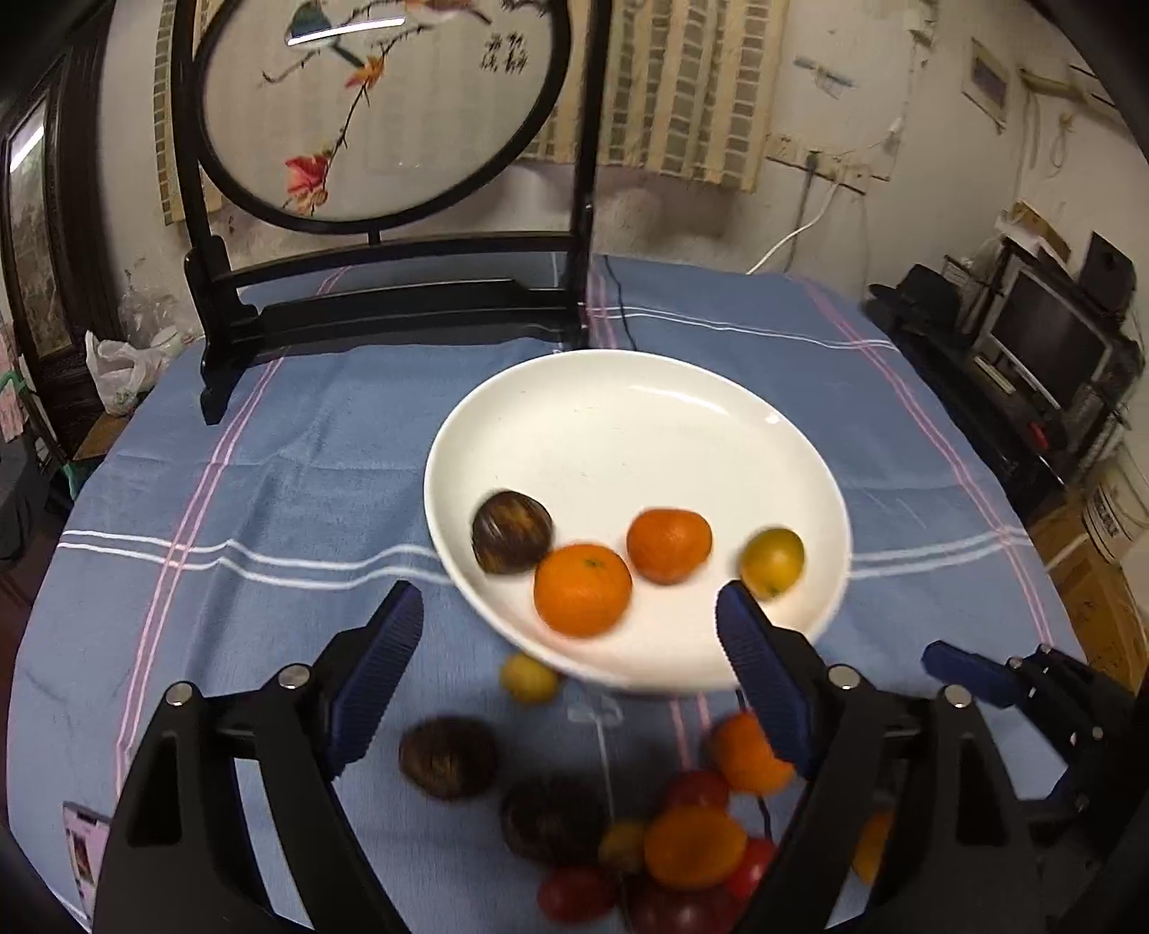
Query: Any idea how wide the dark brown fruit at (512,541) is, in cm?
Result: 4.1 cm
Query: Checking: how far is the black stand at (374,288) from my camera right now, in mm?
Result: 333 mm
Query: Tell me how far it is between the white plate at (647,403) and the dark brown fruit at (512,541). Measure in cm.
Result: 16.6 cm
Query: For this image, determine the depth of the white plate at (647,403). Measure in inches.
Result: 12.8 in
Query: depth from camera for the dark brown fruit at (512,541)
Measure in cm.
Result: 21.3 cm
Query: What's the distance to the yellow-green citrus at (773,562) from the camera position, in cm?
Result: 20.6 cm
